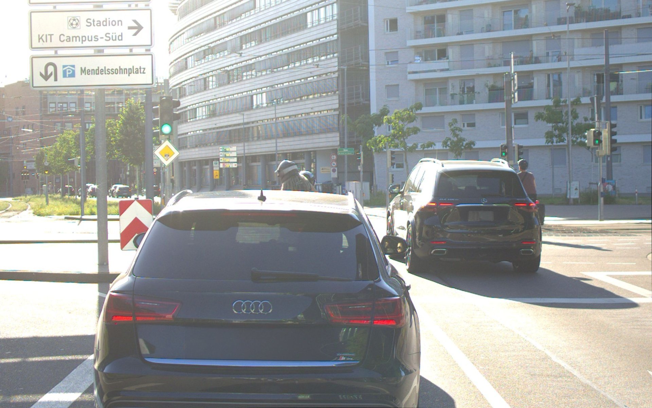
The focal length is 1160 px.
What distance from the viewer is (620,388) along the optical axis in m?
8.67

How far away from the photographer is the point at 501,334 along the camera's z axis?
37.9ft

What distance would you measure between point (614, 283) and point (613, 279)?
0.53m

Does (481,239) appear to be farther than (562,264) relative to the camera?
No

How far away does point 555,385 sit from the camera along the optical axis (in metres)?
8.80

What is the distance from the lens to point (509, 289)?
1572cm

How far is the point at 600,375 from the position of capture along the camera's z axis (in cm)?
926

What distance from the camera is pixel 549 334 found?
11355mm

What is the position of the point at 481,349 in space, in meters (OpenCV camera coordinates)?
(1.41, 1.33, 10.45)

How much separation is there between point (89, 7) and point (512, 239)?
7665 mm

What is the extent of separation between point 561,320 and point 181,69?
8344 mm

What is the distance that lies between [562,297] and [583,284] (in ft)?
5.91

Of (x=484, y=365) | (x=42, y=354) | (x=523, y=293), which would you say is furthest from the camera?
(x=523, y=293)

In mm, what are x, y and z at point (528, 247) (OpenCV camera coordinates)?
(2960, 683, 16865)

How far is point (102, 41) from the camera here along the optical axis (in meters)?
18.5

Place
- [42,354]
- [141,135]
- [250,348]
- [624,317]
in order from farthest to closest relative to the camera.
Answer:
[141,135], [624,317], [42,354], [250,348]

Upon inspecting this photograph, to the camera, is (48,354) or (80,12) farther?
(80,12)

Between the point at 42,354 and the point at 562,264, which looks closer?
the point at 42,354

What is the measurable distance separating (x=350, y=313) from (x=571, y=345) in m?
5.24

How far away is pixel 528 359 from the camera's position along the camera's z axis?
33.0 feet

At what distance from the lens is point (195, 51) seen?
60.9ft

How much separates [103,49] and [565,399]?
12133mm

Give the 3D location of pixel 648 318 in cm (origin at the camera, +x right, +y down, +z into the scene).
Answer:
(361, 130, 1291)
